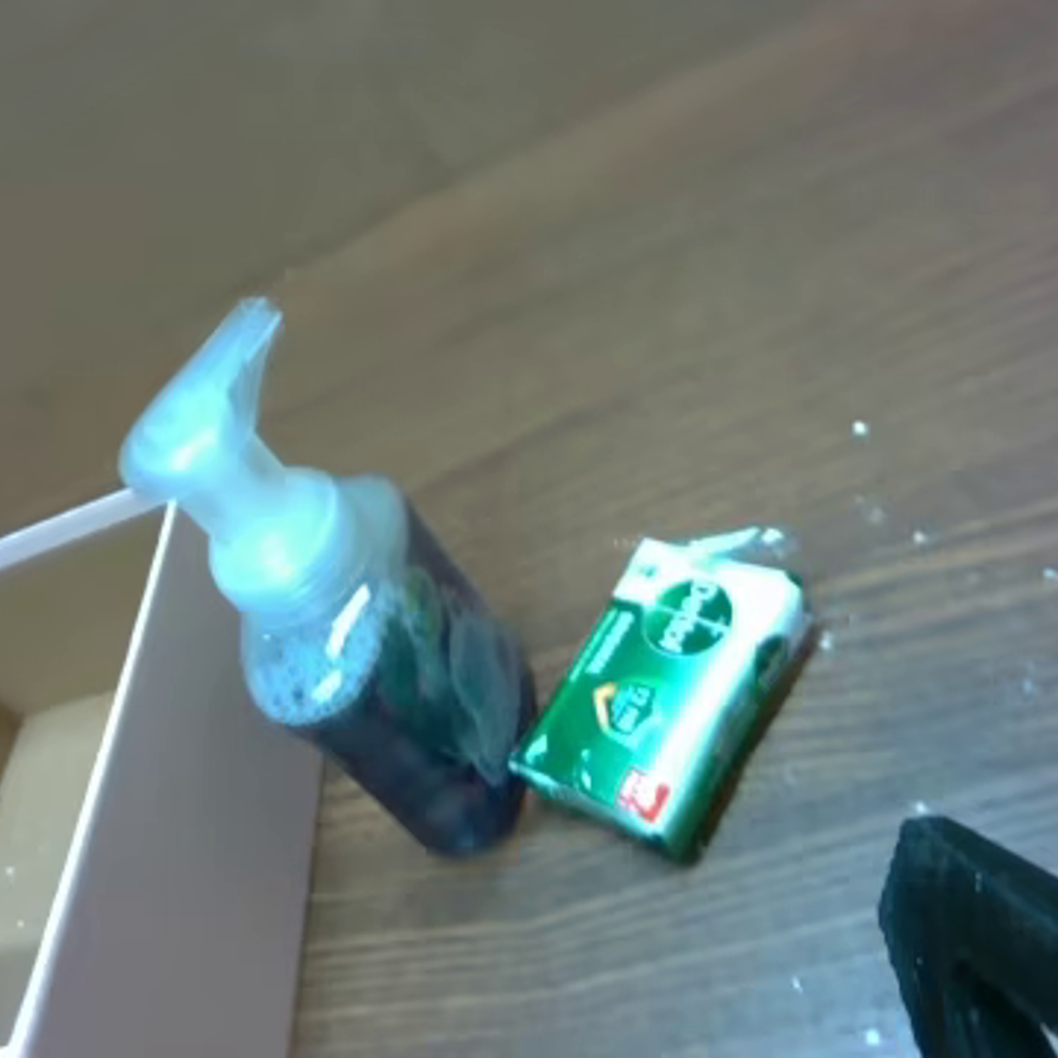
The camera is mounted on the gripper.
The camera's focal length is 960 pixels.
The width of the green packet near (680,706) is 5.6 centimetres.
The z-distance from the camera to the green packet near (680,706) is 26.8 centimetres.
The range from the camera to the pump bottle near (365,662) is 24.3 centimetres.
